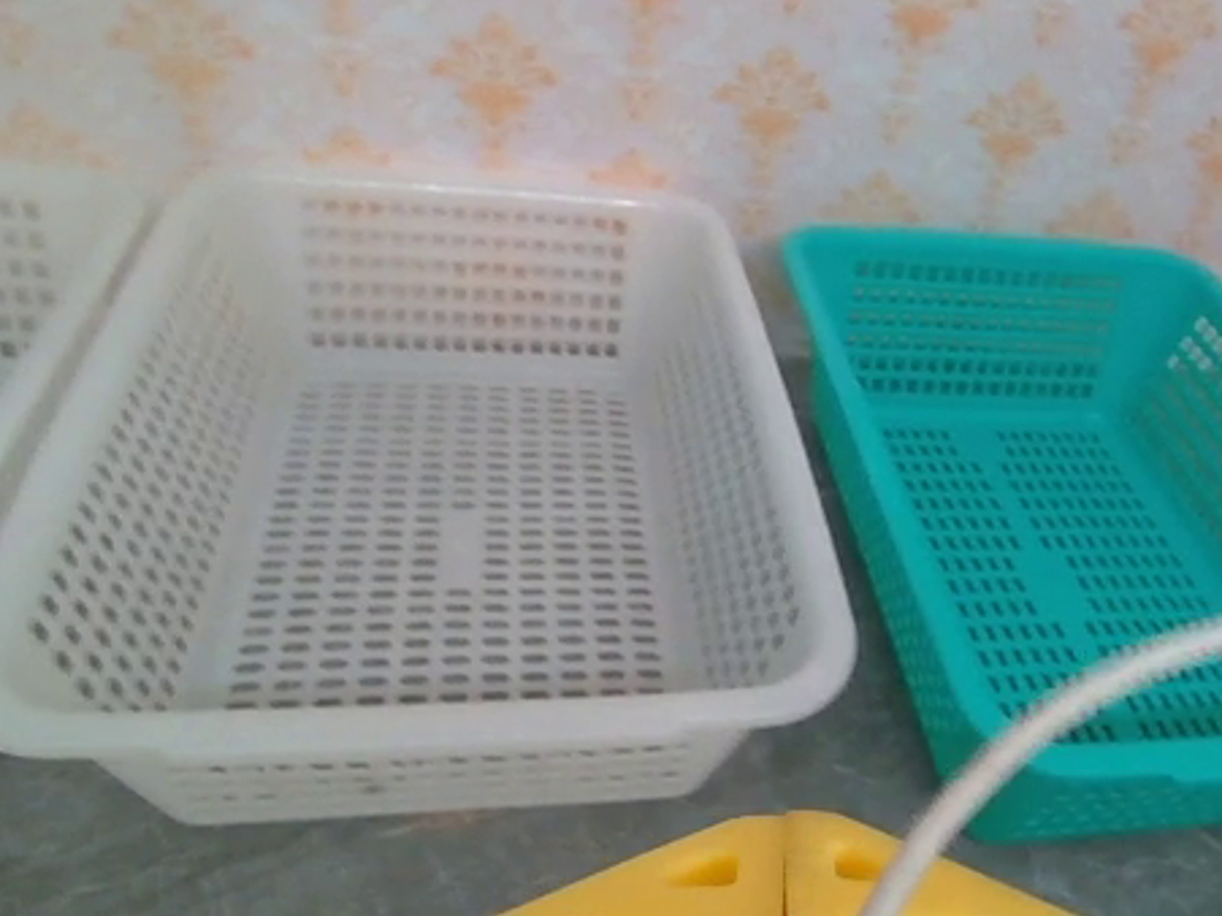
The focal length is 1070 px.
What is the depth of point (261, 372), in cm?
53.1
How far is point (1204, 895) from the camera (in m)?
0.420
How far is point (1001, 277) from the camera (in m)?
0.609
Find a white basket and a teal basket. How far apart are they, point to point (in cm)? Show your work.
White basket: at (418, 505), depth ≈ 50.2 cm
Teal basket: at (1087, 459), depth ≈ 62.5 cm
Offset across the image ≈ 35.3 cm
Depth offset = 62.5 - 50.2 = 12.3 cm
Distance = √(offset across the image² + depth offset²) = √(35.3² + 12.3²) = 37.4 cm
